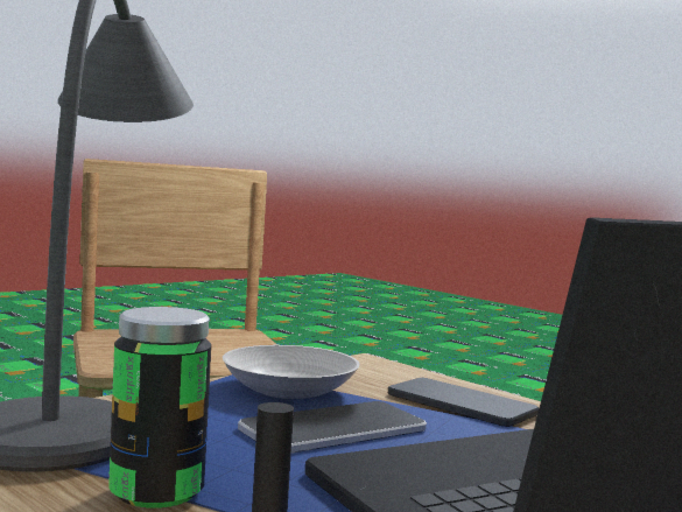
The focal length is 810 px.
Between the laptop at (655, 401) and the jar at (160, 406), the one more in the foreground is the laptop.
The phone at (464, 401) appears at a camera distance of 79.8cm.
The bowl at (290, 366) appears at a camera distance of 87.8cm.
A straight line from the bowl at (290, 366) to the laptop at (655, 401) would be 51.7cm long.
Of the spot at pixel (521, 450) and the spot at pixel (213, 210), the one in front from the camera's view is the spot at pixel (521, 450).
